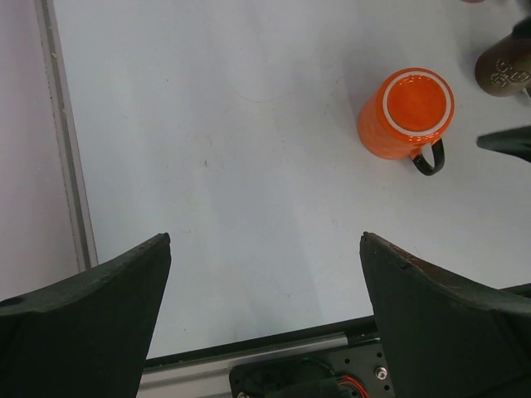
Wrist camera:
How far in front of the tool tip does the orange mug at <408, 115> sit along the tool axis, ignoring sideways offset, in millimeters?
206
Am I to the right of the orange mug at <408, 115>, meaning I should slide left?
no
